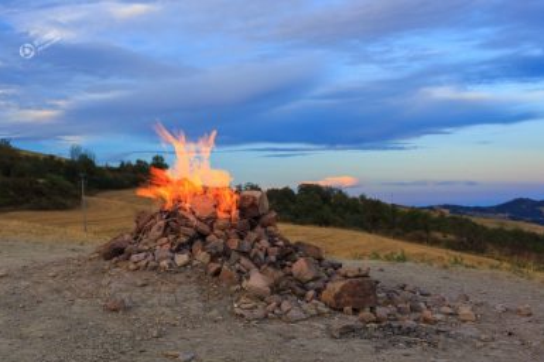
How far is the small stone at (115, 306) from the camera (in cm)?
772.3
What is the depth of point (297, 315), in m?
7.68
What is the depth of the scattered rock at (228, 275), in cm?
838.3
